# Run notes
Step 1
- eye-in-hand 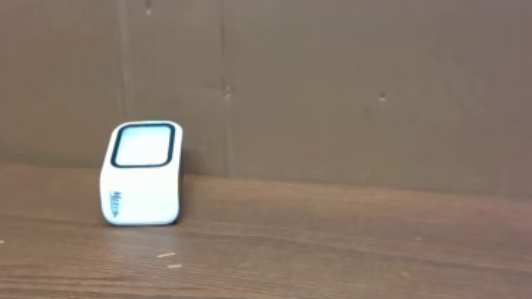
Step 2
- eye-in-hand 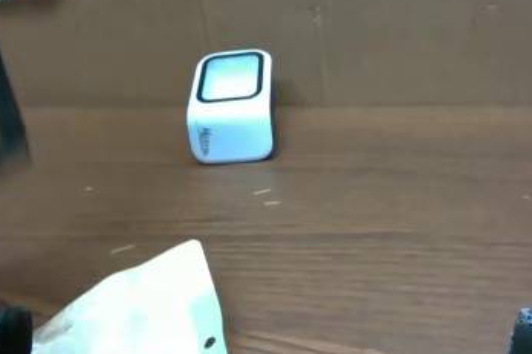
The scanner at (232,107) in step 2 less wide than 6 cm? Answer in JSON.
{"answer": false}
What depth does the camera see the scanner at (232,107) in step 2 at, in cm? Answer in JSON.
{"answer_cm": 51.8}
